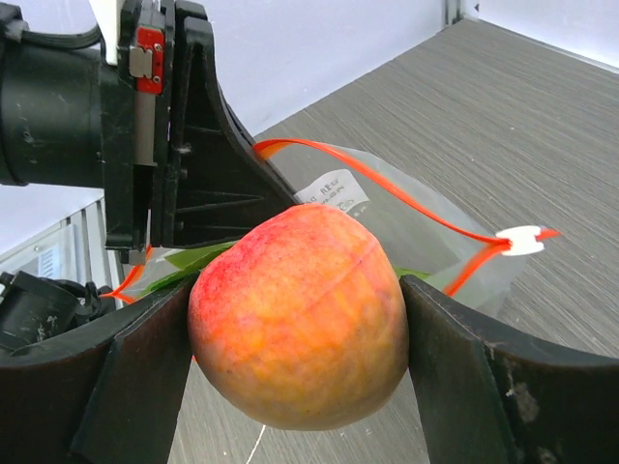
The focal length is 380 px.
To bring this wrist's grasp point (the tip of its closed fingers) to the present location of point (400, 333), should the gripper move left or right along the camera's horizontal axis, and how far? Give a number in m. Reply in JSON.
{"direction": "right", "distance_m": 0.032}

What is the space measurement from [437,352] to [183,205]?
0.13 metres

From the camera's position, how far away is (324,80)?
685mm

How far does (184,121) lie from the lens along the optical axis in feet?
0.47

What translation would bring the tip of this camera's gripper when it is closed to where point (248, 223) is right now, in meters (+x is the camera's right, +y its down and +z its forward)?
(-0.028, -0.025, 0.056)

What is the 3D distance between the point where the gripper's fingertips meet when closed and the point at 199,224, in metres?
0.07

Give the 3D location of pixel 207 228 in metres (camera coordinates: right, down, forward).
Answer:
(-0.049, -0.004, 0.194)

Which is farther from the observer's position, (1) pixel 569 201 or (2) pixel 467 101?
(2) pixel 467 101

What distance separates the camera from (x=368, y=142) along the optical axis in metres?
0.55

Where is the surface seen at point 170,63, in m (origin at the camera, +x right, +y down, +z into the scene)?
(-0.043, -0.056, 0.121)

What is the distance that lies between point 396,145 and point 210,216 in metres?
0.40

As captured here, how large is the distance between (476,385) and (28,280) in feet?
1.32

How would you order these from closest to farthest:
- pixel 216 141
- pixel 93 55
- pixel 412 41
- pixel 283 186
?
pixel 93 55 < pixel 216 141 < pixel 283 186 < pixel 412 41

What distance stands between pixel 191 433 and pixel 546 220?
1.389ft

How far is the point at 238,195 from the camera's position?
189 mm

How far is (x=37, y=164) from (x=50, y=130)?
0.62 inches

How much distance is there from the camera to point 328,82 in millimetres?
683

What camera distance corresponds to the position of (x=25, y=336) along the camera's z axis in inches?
13.41

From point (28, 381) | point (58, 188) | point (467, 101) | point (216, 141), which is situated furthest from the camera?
point (58, 188)

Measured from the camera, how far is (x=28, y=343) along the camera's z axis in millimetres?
342

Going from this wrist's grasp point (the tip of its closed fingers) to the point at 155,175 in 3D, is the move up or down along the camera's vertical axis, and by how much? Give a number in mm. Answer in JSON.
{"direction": "up", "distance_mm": 42}

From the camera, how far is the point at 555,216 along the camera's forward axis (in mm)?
395

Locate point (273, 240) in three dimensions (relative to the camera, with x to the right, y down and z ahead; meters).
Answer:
(-0.009, 0.001, 0.114)

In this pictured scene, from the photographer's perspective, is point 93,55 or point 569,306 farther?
point 569,306

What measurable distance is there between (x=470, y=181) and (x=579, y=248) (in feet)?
0.45

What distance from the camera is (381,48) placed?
694mm
